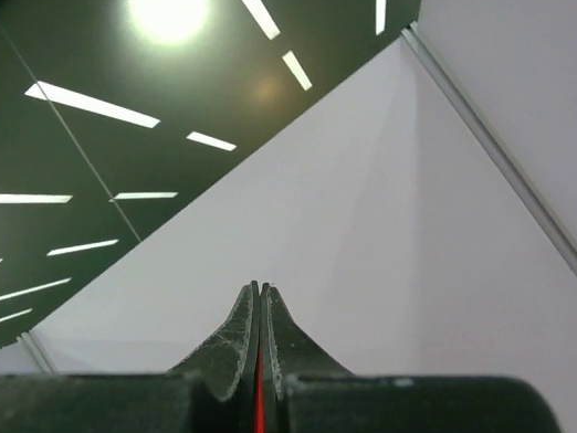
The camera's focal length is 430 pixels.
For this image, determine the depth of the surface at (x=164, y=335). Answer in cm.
Maybe 104.5 centimeters.
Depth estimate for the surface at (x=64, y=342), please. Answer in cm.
Looks like 111.4 centimeters.
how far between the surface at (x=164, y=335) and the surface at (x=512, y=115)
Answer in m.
Just about 0.873 meters.
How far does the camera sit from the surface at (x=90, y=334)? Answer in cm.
I'd say 109.4 centimeters.
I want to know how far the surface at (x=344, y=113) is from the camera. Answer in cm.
I'd say 91.5 centimeters.
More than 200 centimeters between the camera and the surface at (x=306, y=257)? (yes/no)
no
